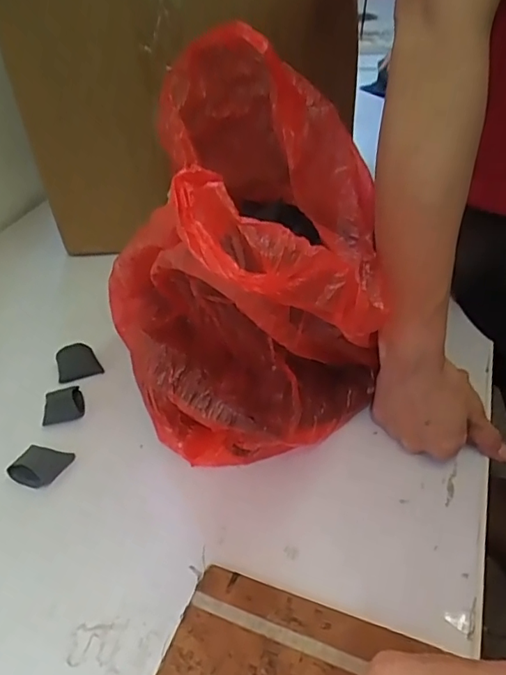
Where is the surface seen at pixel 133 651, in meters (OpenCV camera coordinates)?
(-0.078, 0.205, 0.352)

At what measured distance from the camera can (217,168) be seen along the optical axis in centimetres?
57.0

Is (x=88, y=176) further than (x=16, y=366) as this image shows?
Yes

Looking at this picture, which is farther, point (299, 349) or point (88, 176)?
point (88, 176)

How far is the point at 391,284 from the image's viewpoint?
0.400m

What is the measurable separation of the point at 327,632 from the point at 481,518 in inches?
5.94

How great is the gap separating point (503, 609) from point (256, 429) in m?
0.899

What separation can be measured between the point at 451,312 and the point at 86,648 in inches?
19.01

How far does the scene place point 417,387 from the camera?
42.2 centimetres

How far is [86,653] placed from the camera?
35.2cm

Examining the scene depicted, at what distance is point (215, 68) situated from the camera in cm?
48.9

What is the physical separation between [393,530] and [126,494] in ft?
0.699

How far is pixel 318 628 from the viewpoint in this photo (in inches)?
13.57

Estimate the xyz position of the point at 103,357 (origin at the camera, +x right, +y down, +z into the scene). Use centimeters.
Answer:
(-15.5, 2.1, 55.9)

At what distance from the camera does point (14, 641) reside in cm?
36.5

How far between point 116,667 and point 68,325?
36.7 cm

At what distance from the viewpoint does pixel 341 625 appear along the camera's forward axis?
346 millimetres

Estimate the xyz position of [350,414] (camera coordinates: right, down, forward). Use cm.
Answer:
(8.5, 6.7, 47.0)

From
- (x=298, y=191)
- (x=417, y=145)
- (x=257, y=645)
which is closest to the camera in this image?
(x=257, y=645)

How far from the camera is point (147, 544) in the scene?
0.407 metres

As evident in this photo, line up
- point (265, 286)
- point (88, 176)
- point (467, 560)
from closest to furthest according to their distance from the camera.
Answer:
point (265, 286) → point (467, 560) → point (88, 176)

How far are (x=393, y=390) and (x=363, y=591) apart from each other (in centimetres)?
15.3

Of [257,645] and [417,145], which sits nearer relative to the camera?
[257,645]
